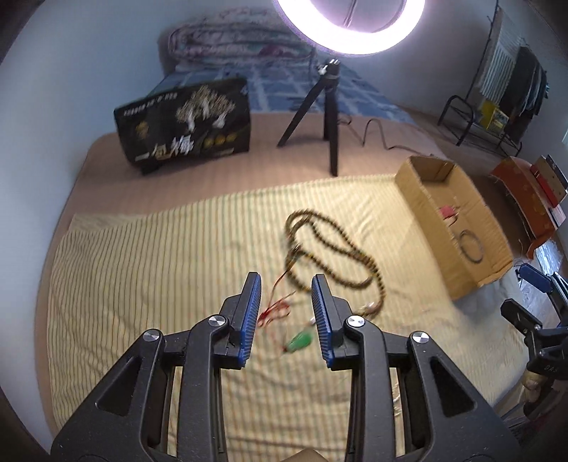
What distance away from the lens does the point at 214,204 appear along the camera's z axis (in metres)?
0.314

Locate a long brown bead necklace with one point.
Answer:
(329,248)

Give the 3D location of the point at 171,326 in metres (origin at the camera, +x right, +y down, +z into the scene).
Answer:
(-0.130, 0.117, 0.208)

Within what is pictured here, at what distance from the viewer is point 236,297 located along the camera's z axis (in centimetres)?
9.7

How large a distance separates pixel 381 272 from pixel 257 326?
0.177m

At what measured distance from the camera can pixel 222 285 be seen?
0.812 ft

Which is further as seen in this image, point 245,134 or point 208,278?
point 245,134

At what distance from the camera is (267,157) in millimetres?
400

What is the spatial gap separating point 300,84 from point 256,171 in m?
0.570

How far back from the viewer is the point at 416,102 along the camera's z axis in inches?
61.69

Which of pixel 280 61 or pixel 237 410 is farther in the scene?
pixel 280 61

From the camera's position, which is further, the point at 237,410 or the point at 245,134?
the point at 245,134

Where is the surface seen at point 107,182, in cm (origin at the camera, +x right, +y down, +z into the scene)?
(-35.5, -8.5, 32.6)

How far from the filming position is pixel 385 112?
643 mm

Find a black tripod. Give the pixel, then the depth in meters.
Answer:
(328, 106), 0.320 meters

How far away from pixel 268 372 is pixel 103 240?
0.302m

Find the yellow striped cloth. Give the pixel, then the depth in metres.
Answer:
(141, 267), 0.243 metres

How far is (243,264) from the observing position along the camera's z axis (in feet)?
0.873

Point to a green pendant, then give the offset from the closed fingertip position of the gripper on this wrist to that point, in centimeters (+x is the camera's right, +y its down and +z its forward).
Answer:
(300,341), offset (1.8, 9.4, 8.6)

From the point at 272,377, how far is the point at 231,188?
0.278 meters

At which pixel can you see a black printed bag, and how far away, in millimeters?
(187, 124), 311 millimeters

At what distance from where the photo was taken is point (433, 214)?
0.278m
